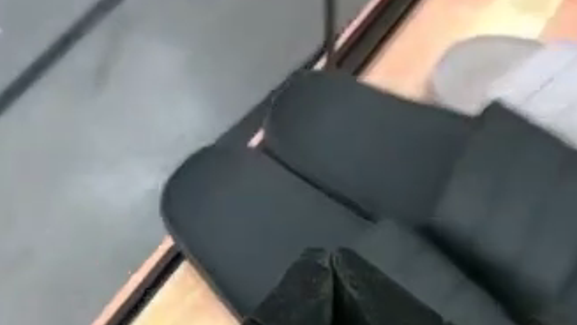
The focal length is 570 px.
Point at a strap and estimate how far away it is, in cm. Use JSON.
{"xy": [512, 223], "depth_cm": 26.6}
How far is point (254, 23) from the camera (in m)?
1.853
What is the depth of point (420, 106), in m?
0.324
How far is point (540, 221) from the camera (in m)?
0.266
